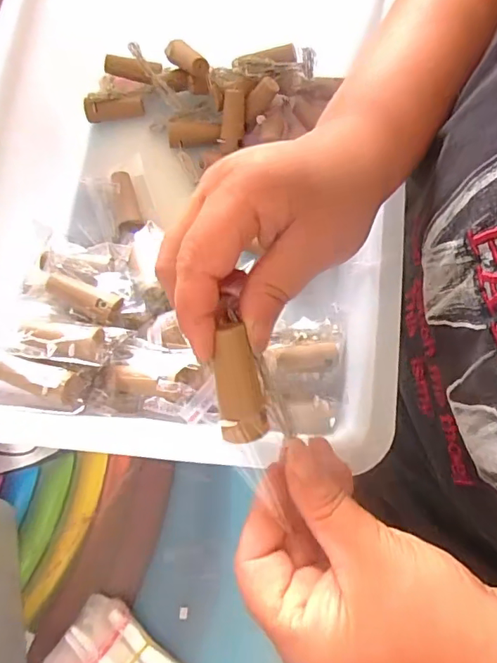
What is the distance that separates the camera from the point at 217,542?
1.192 feet

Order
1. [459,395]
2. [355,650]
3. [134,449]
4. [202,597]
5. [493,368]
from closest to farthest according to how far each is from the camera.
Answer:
1. [355,650]
2. [493,368]
3. [459,395]
4. [134,449]
5. [202,597]

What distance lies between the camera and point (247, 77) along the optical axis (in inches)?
15.70

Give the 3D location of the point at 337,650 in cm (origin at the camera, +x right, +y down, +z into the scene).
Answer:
(3.3, 11.8, 18.5)

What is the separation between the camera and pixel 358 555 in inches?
7.83

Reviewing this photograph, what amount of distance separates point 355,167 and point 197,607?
0.320 metres

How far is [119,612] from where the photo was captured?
353 millimetres

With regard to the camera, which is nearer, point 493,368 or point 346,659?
point 346,659

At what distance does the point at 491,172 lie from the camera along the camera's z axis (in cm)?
19.4

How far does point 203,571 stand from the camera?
362mm

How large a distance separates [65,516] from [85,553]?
0.101ft

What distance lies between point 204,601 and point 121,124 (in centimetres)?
39.9

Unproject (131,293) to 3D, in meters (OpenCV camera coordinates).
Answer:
(-0.082, -0.028, 0.348)

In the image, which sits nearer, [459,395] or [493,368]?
[493,368]

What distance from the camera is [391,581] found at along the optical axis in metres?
0.191

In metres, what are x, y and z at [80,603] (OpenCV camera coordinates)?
(-0.120, 0.194, 0.364)

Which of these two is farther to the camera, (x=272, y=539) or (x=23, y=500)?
(x=23, y=500)

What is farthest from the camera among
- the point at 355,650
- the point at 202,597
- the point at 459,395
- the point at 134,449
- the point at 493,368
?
the point at 202,597

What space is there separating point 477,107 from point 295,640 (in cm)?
23.1

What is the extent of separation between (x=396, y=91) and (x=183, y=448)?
216mm

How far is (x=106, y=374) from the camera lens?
0.322 meters

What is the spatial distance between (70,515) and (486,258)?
0.336 meters

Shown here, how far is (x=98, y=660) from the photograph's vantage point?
344mm
